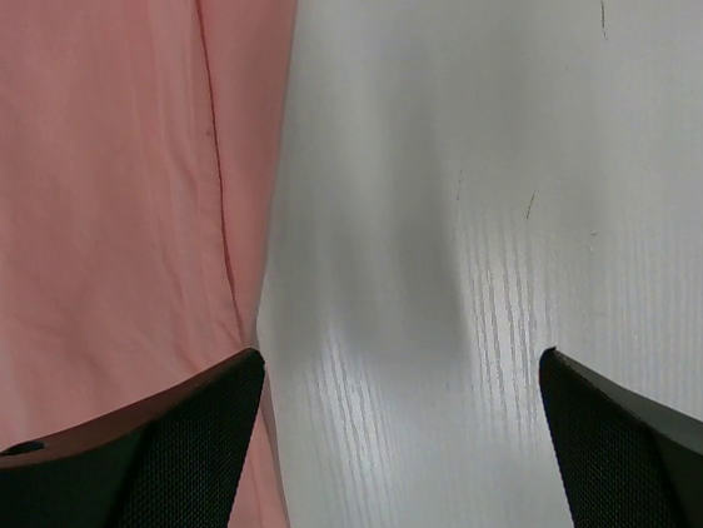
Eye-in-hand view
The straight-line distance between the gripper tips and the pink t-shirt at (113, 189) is 6 inches.
